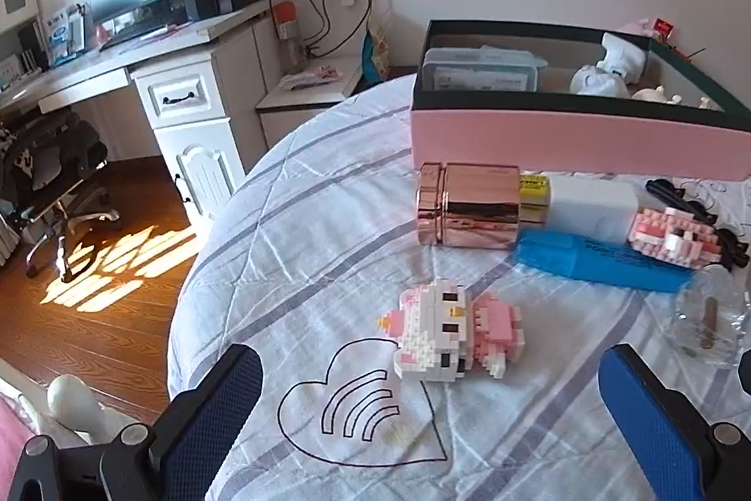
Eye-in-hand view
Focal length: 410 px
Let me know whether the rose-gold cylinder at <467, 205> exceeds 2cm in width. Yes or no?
yes
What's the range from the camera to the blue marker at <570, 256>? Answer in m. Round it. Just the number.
0.19
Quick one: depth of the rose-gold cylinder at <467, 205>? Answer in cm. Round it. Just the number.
20
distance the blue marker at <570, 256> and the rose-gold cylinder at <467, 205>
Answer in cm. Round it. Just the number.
6
